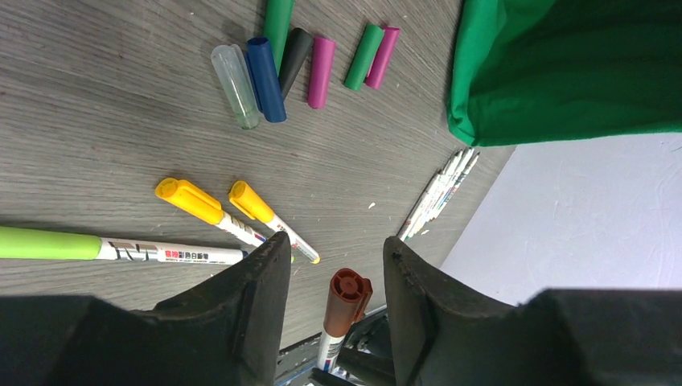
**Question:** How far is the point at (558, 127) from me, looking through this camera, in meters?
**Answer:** about 0.32 m

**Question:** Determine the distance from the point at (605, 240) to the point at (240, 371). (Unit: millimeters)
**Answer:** about 815 mm

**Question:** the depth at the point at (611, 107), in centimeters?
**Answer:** about 29 cm

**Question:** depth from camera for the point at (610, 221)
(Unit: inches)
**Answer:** about 27 in

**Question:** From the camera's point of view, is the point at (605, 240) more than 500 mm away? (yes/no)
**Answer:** yes

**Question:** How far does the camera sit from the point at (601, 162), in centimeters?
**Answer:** about 68 cm

